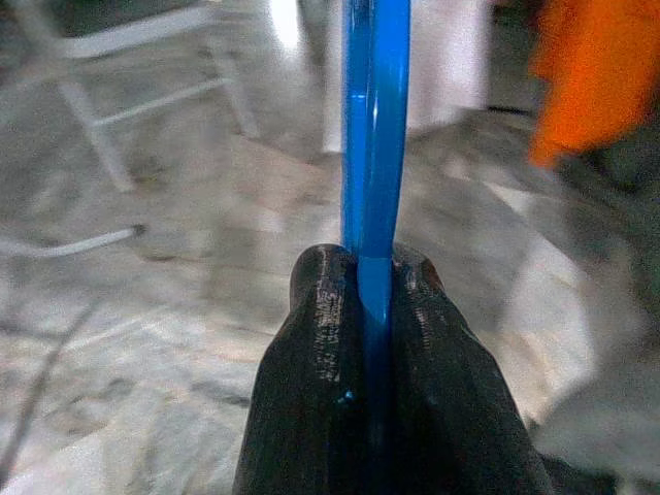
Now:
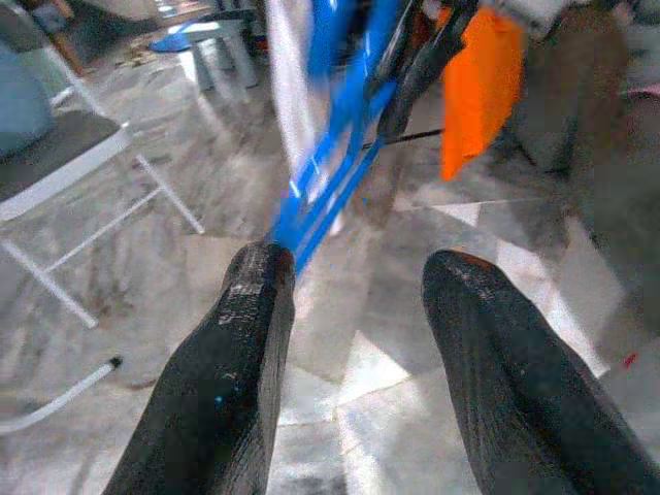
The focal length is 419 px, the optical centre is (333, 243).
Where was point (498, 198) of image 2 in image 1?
[557, 197]
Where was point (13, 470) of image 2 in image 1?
[28, 290]
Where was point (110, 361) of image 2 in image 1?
[134, 227]
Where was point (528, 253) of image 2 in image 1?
[563, 256]
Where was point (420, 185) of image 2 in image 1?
[480, 158]
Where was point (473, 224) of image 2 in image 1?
[520, 212]
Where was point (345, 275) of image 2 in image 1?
hidden
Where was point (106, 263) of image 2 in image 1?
[152, 136]
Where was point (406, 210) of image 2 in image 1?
[457, 178]
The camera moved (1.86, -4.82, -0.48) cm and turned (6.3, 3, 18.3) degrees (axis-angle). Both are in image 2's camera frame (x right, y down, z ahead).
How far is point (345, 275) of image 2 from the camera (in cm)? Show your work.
Match in image 1: hidden, so can't triangulate
Depth ≈ 107.7 cm
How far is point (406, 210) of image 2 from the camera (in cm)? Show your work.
Match in image 1: (457, 178)
Lens distortion: small
Corrected for the turn = (457, 178) rotated by (-6.3, -3, -18.3) degrees = (414, 193)
Disparity in y = 193 - 210 = -17 px
Pixels from centre = 193 - 243 = -50 px
Depth = (focal length * move down - pixels from centre * move ahead) / disparity = (419 * (-4.82) - (-50) * (-0.48)) / (-17) = (-2019.58 - 24) / (-17) = -2043.58 / (-17) = 120.2 cm
